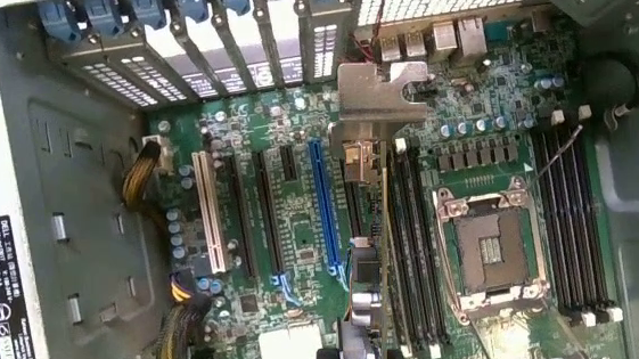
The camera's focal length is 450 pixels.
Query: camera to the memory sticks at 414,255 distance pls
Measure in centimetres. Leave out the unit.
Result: 32.5
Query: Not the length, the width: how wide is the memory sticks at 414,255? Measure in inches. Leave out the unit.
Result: 1.0
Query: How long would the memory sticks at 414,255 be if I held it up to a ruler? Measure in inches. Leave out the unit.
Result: 5.6
